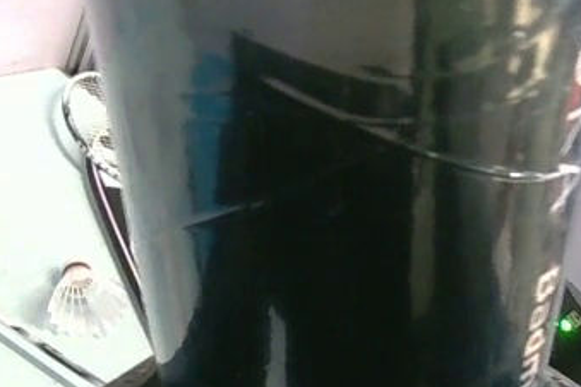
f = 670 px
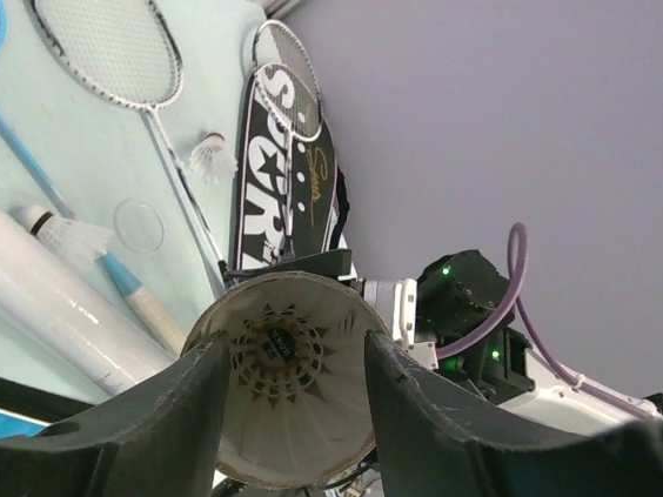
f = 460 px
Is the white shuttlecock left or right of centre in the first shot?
left
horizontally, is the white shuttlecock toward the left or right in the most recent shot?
left
